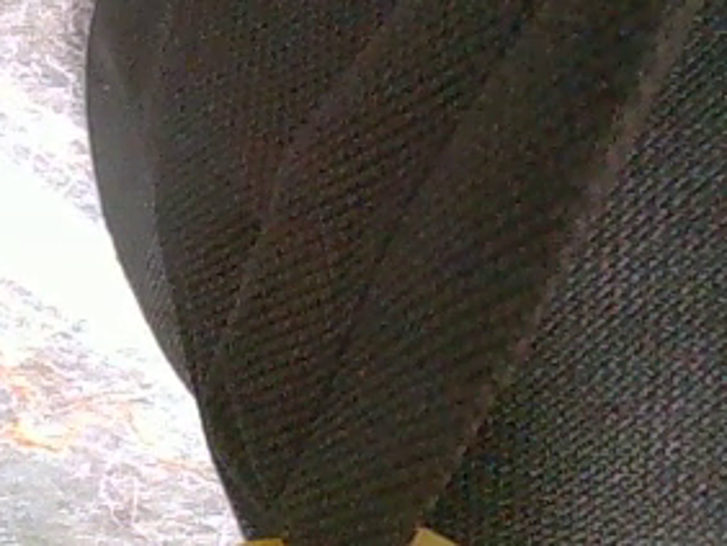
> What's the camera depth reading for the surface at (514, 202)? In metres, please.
about 0.070 metres
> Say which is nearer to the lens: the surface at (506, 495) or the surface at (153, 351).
the surface at (506, 495)
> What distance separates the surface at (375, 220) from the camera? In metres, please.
about 0.082 metres
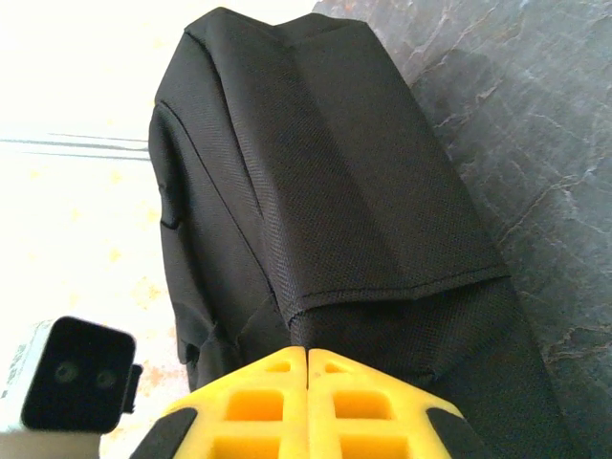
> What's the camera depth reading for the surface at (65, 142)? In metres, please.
about 0.635 metres
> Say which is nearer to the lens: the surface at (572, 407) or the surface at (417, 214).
the surface at (417, 214)
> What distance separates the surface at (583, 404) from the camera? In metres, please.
about 0.158 metres
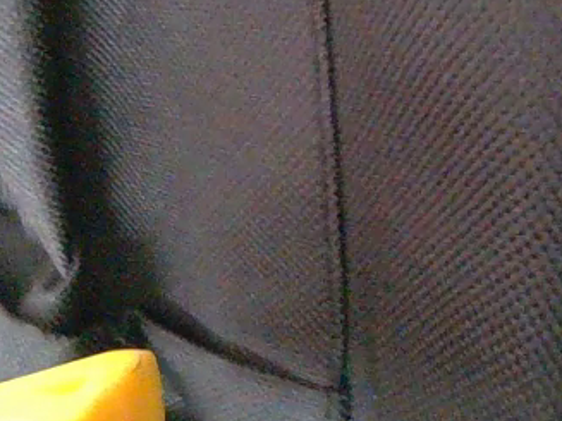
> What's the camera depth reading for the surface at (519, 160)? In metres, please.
about 0.070 metres
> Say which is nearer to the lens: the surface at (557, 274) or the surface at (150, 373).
the surface at (557, 274)
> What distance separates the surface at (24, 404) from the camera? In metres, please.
about 0.082 metres
